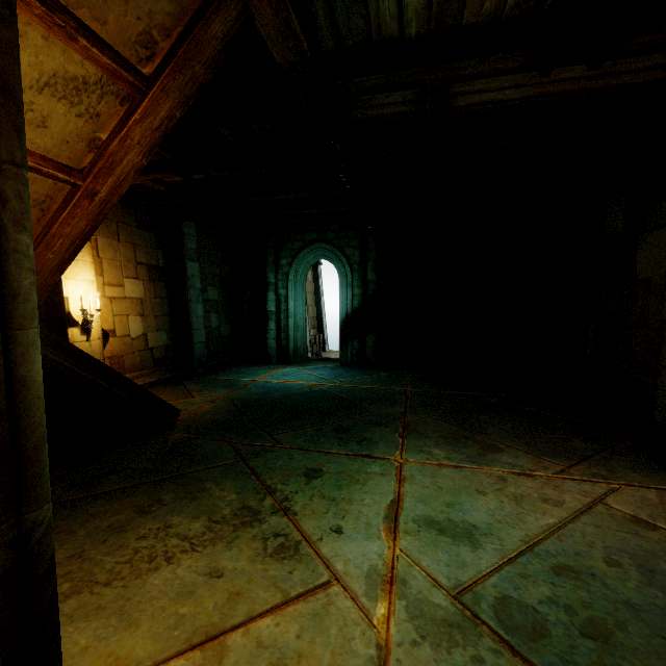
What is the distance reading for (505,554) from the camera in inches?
115

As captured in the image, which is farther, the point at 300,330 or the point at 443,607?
the point at 300,330

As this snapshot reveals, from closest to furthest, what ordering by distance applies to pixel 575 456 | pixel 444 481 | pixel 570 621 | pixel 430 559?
pixel 570 621
pixel 430 559
pixel 444 481
pixel 575 456

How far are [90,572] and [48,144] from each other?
346 cm

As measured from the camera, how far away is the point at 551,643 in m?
2.15

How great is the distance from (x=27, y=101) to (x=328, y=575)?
4.17 m

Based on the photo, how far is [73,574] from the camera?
8.83ft

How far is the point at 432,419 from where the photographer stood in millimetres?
6355

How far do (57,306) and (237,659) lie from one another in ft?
23.2

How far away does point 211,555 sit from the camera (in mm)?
2908

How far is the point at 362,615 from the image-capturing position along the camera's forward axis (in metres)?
2.35

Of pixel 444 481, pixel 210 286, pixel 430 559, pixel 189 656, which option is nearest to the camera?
pixel 189 656

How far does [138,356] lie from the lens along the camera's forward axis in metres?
8.75

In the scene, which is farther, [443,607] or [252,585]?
[252,585]

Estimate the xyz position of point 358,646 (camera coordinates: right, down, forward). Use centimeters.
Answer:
(16, 201, 213)

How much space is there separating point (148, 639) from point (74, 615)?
0.63 meters

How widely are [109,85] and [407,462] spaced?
16.6 feet

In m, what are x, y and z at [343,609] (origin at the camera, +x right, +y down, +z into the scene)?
(0.08, 1.99, 2.40)

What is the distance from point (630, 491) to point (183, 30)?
21.2ft

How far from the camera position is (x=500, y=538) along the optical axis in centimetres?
312

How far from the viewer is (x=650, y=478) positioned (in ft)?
13.9

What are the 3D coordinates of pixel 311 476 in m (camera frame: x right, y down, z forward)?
(-0.27, 1.83, 4.25)
